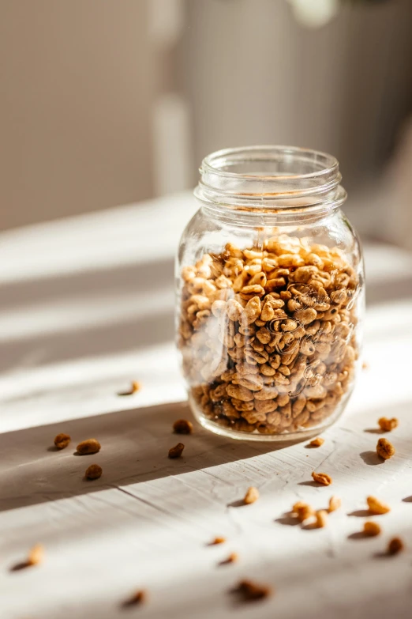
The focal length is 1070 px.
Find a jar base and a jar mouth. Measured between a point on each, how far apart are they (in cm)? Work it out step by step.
Jar base: pixel (256, 435), depth: about 50.9 cm
Jar mouth: pixel (271, 179), depth: about 48.4 cm
Gap across the image: about 11.9 cm
Depth gap = 50.9 - 48.4 = 2.5 cm
Straight-line distance = sqrt(gap across the image^2 + depth gap^2) = sqrt(11.9^2 + 2.5^2) = 12.2 cm
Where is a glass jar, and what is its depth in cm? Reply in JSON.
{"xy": [268, 296], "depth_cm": 48.0}
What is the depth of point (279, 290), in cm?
48.3
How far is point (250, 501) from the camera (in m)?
0.471
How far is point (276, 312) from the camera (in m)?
0.480
